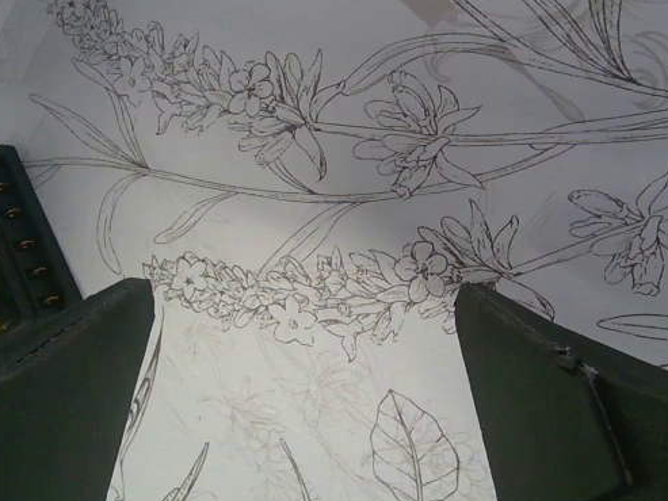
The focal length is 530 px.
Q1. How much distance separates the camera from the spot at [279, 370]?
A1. 22.0 centimetres.

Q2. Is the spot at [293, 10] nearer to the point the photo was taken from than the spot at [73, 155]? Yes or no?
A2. Yes.

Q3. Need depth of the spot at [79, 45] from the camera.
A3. 24.4 centimetres.

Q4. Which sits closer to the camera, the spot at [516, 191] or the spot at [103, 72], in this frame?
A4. The spot at [516, 191].

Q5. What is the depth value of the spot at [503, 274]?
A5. 18.8 centimetres.

